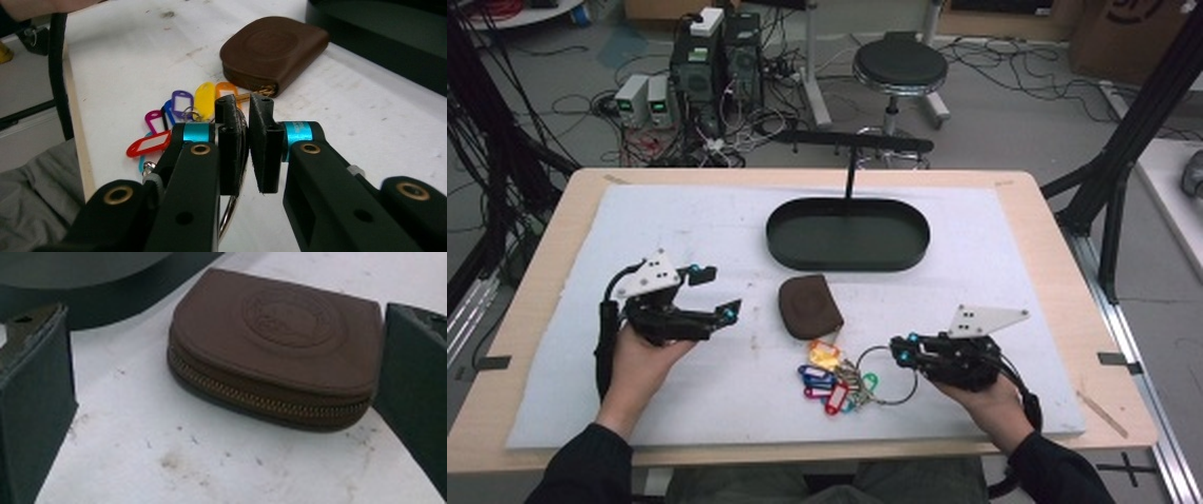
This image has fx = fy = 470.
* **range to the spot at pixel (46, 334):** 9.1 cm
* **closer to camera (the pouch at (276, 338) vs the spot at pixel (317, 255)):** The pouch at (276, 338)
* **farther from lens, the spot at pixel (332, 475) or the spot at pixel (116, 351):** The spot at pixel (116, 351)
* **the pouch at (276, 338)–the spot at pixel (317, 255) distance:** 14.0 cm
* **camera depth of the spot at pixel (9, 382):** 7.3 cm
